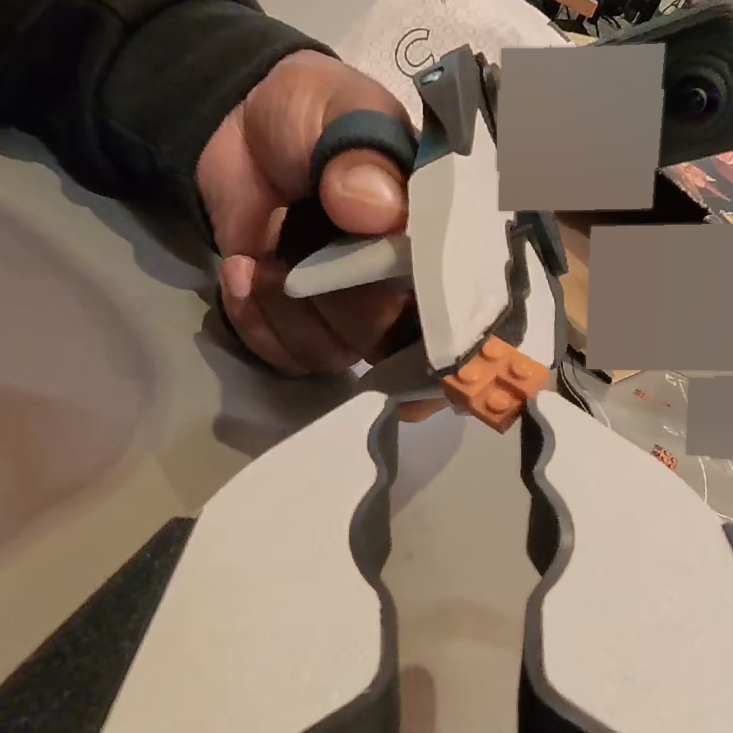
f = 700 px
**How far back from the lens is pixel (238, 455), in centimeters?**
Approximately 25 centimeters.

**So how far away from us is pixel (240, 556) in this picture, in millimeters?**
It's 88 millimeters away.

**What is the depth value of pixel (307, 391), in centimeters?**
28 centimeters from the camera.

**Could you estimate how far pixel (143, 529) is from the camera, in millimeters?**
Roughly 216 millimeters.

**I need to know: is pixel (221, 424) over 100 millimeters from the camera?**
yep

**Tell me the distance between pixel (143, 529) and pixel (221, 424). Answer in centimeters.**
Around 5 centimeters.

